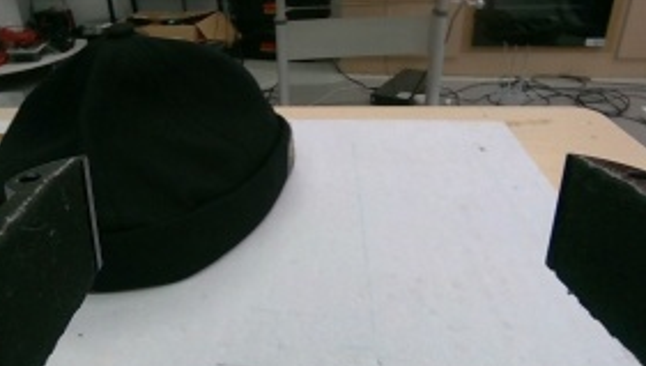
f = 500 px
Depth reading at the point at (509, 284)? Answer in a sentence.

The picture puts the point at (509, 284) at a depth of 254 mm.

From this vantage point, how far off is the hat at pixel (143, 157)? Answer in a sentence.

The estimated depth of the hat at pixel (143, 157) from the camera is 257 mm.

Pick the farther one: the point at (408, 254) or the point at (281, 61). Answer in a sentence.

Comparing how far the point at (408, 254) and the point at (281, 61) are from the camera, the farther is the point at (281, 61).

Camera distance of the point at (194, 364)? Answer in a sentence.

The range from the camera to the point at (194, 364) is 206 mm.

